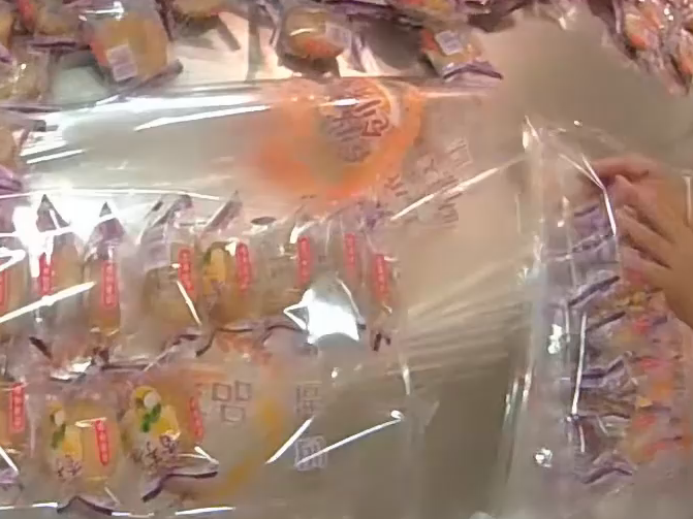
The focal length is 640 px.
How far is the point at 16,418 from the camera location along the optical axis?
31.1 centimetres

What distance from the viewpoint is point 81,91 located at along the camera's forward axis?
447 mm

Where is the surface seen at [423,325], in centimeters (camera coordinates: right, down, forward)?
(6.2, 4.9, 49.7)

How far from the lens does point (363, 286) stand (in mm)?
438

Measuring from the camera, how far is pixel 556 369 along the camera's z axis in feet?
1.894

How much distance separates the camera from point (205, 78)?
0.503m

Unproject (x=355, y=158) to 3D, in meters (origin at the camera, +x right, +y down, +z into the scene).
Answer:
(0.010, -0.081, 0.523)

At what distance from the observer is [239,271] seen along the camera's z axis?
39.3cm

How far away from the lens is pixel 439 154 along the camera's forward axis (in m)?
0.557

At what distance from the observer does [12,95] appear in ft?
1.256

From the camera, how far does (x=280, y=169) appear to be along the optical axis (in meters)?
0.514
